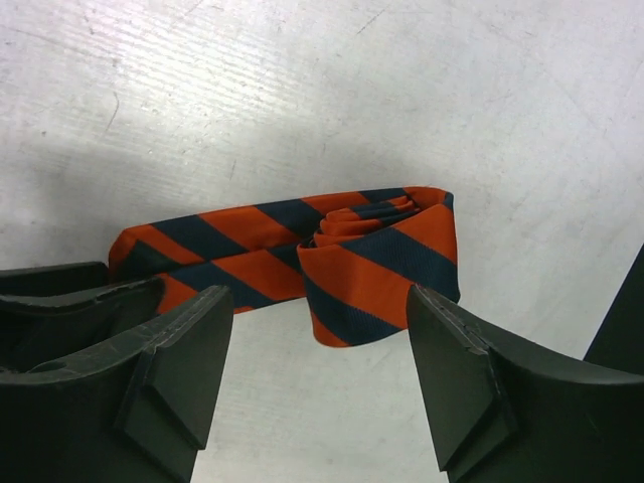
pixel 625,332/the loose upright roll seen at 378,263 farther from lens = Pixel 625,332.
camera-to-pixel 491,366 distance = 0.078 m.
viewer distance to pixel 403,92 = 0.226 m.
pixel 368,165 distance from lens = 0.235 m.
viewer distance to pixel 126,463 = 0.073 m.
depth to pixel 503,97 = 0.235 m.
